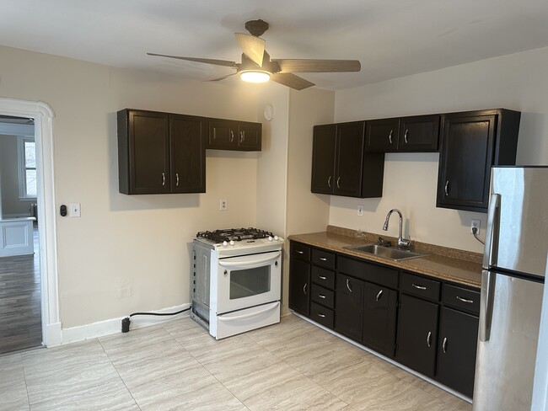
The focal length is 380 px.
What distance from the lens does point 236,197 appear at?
14.5 feet

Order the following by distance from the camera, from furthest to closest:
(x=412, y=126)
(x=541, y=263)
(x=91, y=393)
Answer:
1. (x=412, y=126)
2. (x=91, y=393)
3. (x=541, y=263)

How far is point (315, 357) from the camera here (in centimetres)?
335

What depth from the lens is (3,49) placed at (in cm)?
300

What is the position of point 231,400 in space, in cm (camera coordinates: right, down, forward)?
(-30, 139, 270)

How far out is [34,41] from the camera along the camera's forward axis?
2.88 metres

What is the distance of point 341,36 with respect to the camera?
258 centimetres

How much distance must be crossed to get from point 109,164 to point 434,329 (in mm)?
3140

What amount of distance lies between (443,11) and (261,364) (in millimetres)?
2881

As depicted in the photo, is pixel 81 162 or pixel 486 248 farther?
pixel 81 162

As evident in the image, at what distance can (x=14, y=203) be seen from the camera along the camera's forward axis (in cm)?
821

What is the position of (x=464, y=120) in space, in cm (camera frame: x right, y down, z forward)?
(145, -64, 287)

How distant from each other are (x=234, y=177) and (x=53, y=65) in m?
2.03

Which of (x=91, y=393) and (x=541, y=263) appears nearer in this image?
(x=541, y=263)

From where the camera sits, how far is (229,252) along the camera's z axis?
358cm

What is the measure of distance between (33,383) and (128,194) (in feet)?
5.30

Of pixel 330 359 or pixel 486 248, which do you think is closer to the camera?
pixel 486 248

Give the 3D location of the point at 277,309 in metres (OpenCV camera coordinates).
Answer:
(0.04, 1.11, 4.02)

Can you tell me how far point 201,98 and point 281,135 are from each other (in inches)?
36.8

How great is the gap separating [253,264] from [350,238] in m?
1.14

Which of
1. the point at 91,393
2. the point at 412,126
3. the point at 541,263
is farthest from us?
the point at 412,126

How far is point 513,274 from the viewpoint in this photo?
7.00ft

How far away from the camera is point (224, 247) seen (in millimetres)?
3590
